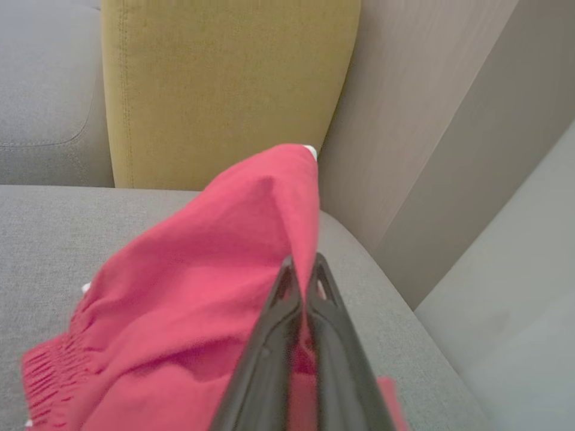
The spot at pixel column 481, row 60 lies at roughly 27.4 centimeters from the camera.
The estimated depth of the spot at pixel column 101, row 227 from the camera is 25.6 centimeters.
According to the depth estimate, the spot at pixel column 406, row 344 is 24.5 centimeters from the camera.
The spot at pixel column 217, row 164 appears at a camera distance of 42.1 centimeters.
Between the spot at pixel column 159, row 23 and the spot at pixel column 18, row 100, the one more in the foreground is the spot at pixel column 159, row 23.
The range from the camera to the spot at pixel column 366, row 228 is 41.5 centimeters.
